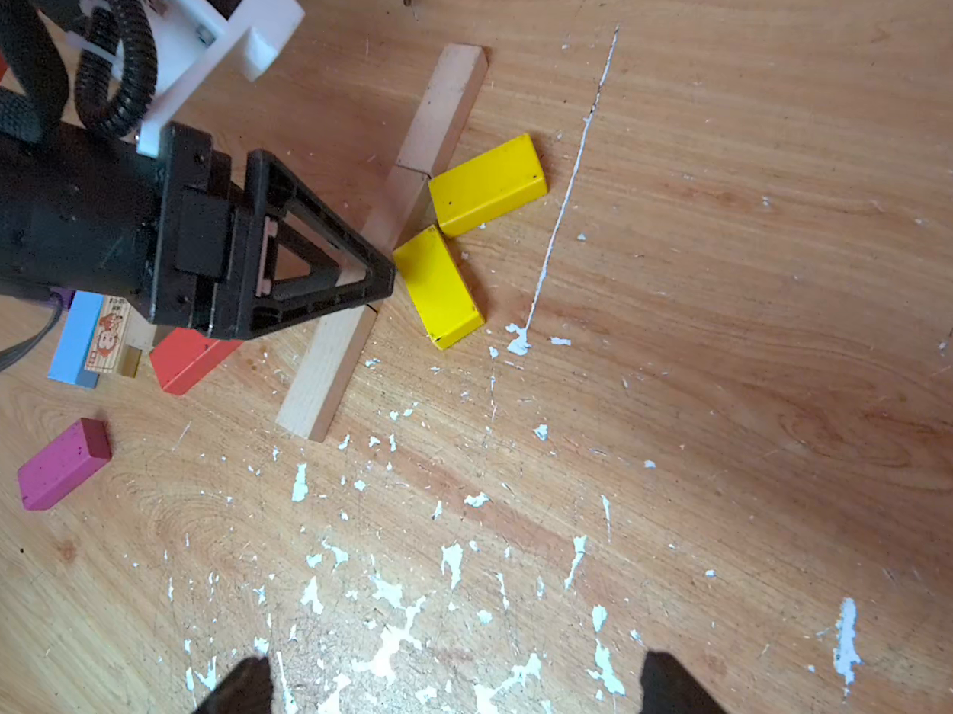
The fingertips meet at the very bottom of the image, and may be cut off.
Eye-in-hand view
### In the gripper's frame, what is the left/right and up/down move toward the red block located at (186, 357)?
Left by 16.9 cm; down by 3.4 cm

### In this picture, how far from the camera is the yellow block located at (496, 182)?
27.1 cm

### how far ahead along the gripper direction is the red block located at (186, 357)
22.5 cm

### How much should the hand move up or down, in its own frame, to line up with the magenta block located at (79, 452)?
Down by 8.9 cm

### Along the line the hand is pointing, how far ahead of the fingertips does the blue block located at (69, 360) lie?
25.7 cm

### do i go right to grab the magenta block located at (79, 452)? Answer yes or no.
No

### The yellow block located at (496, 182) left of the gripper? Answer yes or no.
No

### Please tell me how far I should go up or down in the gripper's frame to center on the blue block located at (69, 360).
Down by 5.0 cm

